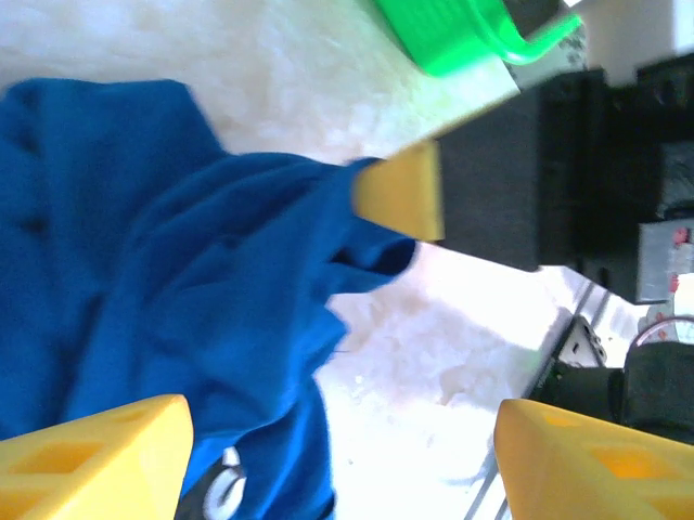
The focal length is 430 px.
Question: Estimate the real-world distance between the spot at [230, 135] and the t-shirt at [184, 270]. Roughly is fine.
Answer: Approximately 0.15m.

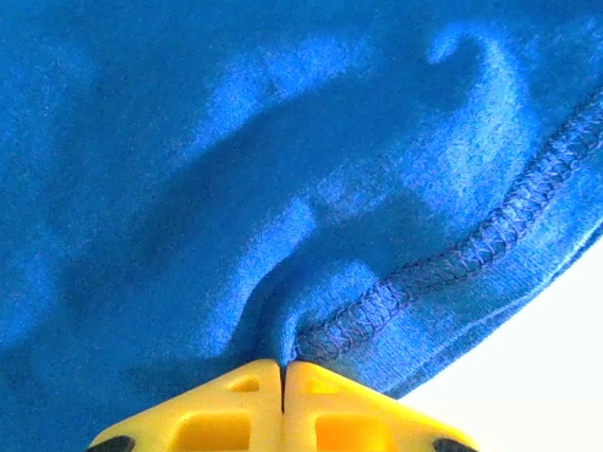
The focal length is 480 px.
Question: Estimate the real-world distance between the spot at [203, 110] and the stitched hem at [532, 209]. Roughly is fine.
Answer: Approximately 0.07m.

